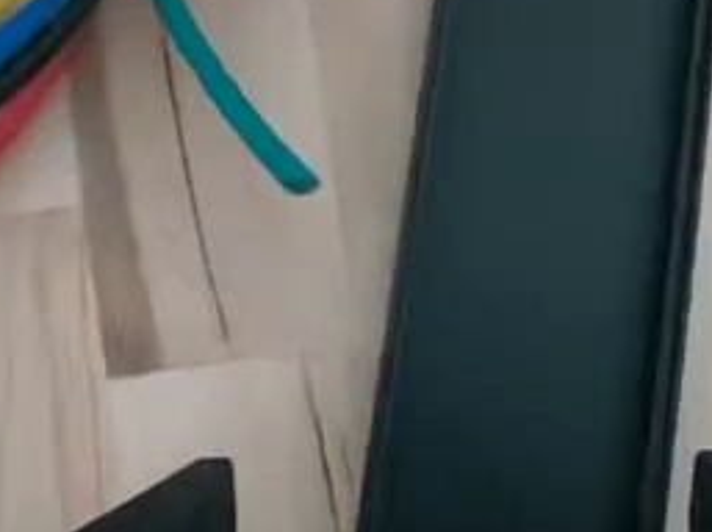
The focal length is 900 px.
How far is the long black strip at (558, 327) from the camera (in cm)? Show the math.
Physical span ≈ 5.3 cm
Opposite edges: (391, 307), (683, 342)
Span in pixels = √((683 - 391)² + (342 - 307)²) = 294 px
Depth = focal length · physical span / span in pixels = 900 · 5.3 / 294 = 16.2 cm
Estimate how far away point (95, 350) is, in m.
0.154
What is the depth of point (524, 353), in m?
0.158
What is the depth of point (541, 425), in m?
0.156
